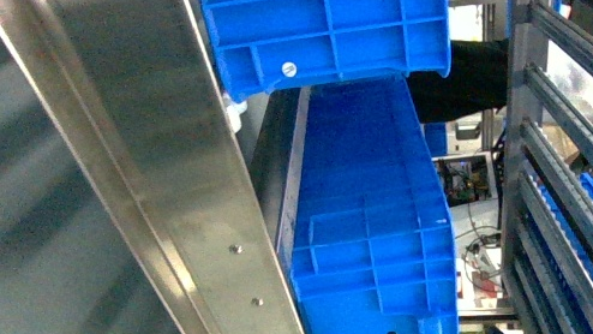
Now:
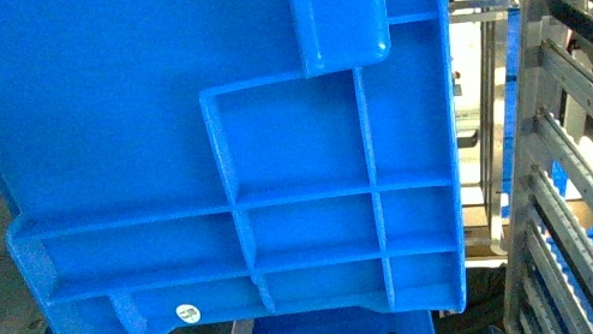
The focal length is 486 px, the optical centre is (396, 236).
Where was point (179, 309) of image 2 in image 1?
[284, 66]
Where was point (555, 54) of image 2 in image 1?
[542, 11]
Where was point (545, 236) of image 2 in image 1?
[536, 182]
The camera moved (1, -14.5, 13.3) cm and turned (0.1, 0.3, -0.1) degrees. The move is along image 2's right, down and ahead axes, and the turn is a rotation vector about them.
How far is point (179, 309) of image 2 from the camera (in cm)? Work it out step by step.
Match in image 1: (284, 66)
Lens distortion: small
Without the rotation = (284, 66) rotated by (-0.1, -0.3, 0.1) degrees = (282, 67)
Disparity in y = 67 - 309 = -242 px
Pixels from centre = 67 - 236 = -169 px
Depth = (focal length * move down - pixels from centre * move ahead) / disparity = (486 * (-14.5) - (-169) * 13.3) / (-242) = (-7047 - (-2247.7)) / (-242) = -4799.3 / (-242) = 19.8 cm
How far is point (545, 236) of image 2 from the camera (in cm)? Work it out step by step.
Match in image 1: (536, 182)
Lens distortion: small
Without the rotation = (536, 182) rotated by (-0.1, -0.3, 0.1) degrees = (533, 183)
Disparity in y = 183 - 236 = -53 px
Pixels from centre = 183 - 236 = -53 px
Depth = (focal length * move down - pixels from centre * move ahead) / disparity = (486 * (-14.5) - (-53) * 13.3) / (-53) = (-7047 - (-704.9)) / (-53) = -6342.1 / (-53) = 119.7 cm
